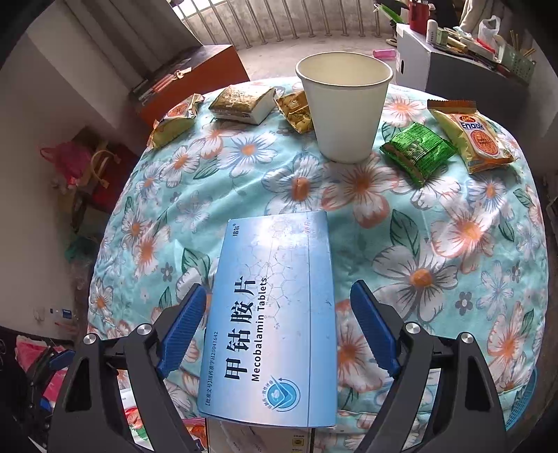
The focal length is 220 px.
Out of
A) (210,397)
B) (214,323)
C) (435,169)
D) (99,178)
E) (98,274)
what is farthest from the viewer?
(99,178)

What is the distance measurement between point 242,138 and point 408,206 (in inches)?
7.04

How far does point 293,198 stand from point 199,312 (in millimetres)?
118

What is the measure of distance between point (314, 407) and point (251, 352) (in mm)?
42

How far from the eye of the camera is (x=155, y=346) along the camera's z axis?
65 millimetres

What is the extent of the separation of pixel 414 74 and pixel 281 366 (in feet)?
3.165

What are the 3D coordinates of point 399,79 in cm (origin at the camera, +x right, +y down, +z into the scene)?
(58.3, -71.4, 70.0)

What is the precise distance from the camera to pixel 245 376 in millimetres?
85

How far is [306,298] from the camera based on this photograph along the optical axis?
106 mm

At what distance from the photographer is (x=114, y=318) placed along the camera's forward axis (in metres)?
0.199

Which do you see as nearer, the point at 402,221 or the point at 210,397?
the point at 210,397

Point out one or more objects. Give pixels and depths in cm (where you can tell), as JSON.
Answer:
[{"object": "yellow packet", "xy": [471, 134]}, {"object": "green packet", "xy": [417, 150], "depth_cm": 14.9}, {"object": "flowered quilt", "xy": [453, 244], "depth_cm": 12.3}, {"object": "paper cup", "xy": [344, 105], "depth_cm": 12.1}, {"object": "blue tablet box", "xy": [276, 314], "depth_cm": 10.3}]

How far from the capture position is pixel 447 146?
5.82 inches

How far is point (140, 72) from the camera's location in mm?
753

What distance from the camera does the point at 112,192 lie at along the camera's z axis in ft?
2.892

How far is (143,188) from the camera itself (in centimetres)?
24.6

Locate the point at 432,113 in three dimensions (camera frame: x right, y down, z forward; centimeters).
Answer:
(17.4, -13.0, 16.5)

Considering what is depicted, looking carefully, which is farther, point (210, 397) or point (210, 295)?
point (210, 295)
